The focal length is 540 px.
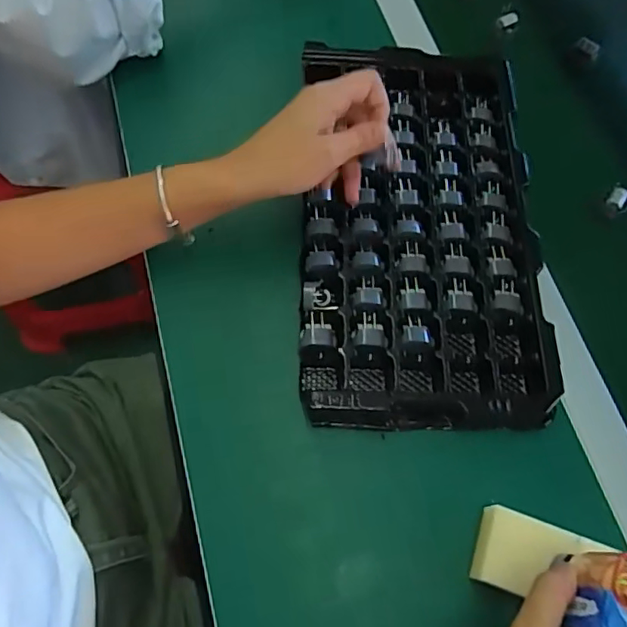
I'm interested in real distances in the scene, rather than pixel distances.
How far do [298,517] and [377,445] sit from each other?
0.079 meters

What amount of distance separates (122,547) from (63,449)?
0.315 ft

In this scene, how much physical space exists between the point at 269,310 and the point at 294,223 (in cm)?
7.9

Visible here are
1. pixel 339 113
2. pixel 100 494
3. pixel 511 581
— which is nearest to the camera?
pixel 511 581

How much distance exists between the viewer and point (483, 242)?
0.458 m

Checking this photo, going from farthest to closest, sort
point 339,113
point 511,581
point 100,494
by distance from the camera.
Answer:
point 100,494
point 339,113
point 511,581

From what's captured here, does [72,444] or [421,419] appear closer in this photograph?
[421,419]

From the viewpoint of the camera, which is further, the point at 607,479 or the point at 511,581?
the point at 607,479

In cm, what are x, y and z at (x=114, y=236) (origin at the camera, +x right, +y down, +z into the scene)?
(-15.0, -5.8, 41.0)

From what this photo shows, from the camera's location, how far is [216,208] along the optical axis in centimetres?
40.6

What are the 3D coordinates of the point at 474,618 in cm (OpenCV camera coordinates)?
(11.0, 20.7, 36.8)

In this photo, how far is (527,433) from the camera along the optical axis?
0.424 metres

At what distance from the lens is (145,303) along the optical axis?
1.110 m

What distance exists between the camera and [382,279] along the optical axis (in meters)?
0.443

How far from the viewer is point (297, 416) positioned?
417 millimetres

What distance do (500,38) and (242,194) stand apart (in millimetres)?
389

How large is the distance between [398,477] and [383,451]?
0.070 ft

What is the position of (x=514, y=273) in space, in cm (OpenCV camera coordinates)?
(16.6, -3.3, 45.0)

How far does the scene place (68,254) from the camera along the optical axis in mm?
402

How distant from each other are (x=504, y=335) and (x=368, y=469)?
15.5 centimetres

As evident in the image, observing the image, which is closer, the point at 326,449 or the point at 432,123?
the point at 326,449

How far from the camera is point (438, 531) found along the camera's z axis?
15.42 inches

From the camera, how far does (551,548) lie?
35.8 cm
